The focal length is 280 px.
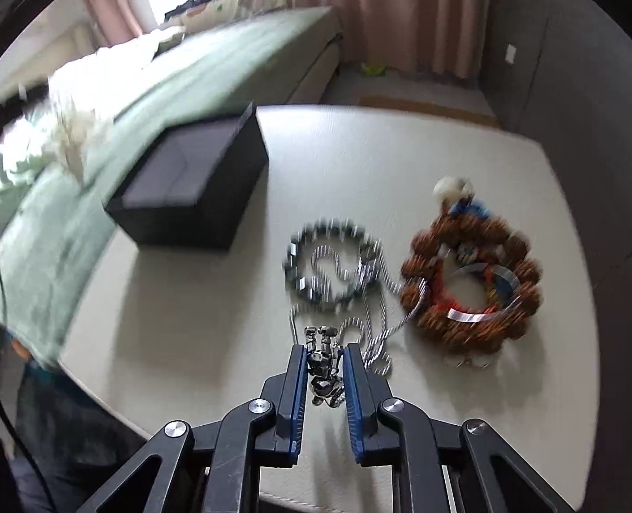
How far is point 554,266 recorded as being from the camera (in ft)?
0.509

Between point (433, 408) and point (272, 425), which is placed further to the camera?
point (433, 408)

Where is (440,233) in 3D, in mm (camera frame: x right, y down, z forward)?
(74, -15, 154)

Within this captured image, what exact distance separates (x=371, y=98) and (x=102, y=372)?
1.367 meters

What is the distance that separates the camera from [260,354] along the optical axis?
158 millimetres

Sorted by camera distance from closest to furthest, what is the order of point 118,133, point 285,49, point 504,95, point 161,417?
point 161,417 → point 118,133 → point 285,49 → point 504,95

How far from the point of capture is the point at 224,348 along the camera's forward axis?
162 millimetres

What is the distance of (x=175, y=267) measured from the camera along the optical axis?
20.3 centimetres

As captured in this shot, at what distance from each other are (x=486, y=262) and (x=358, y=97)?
50.05 inches

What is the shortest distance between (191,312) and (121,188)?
0.423 ft

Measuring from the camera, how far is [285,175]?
24.2cm

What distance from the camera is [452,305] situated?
5.49 inches

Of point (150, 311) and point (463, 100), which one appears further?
point (463, 100)

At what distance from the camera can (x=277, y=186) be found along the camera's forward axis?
23.6 centimetres

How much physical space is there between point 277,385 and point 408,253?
0.130 metres

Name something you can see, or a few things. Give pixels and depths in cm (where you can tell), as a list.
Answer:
- dark bead bracelet (319, 267)
- small white table (409, 155): 23.6 cm
- brown bead bracelet (471, 284)
- silver chain necklace (373, 307)
- open black box (194, 190)

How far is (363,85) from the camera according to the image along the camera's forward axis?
1.232 metres

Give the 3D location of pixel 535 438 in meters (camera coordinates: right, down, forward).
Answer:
(0.133, 0.105, 0.098)
